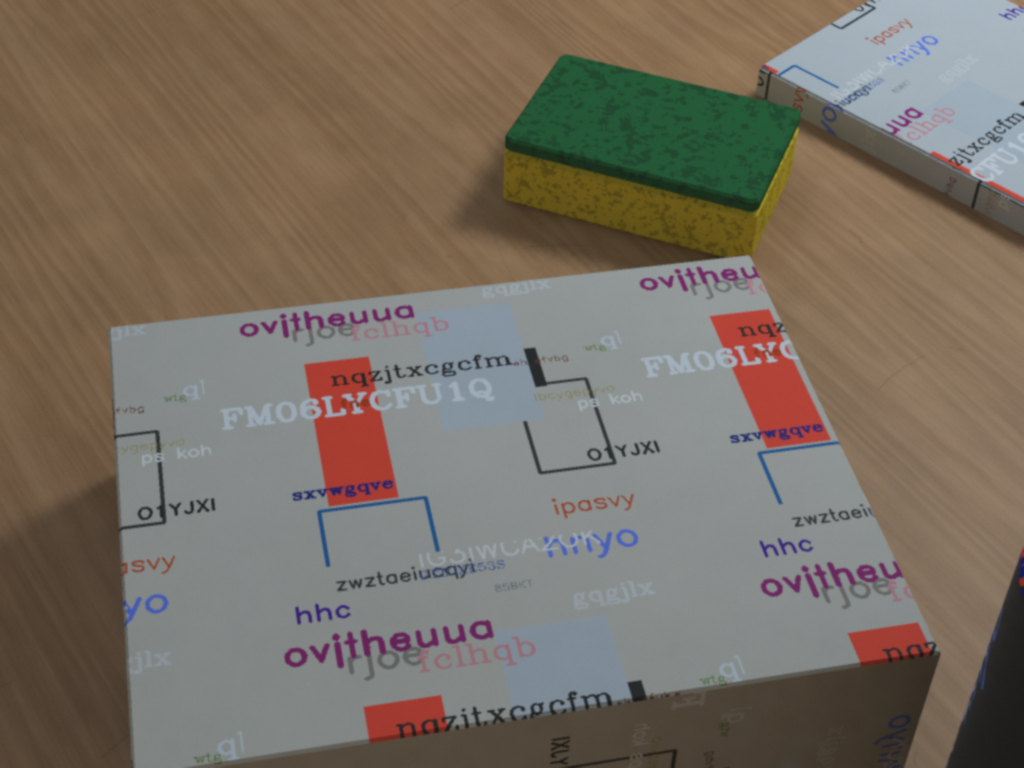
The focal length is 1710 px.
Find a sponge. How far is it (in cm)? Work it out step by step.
Position in the image: (651, 156)
Edge pixels: (513, 124), (783, 188)
Size in the image = sqrt((783 - 513)**2 + (188 - 124)**2) = 277 px
Physical size ~ 10.7 cm
Distance = focal length * physical size / size in the image = 1710 * 10.7 / 277 = 66.1 cm
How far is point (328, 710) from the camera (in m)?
0.423
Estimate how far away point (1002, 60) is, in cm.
73.4
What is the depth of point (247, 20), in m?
0.766
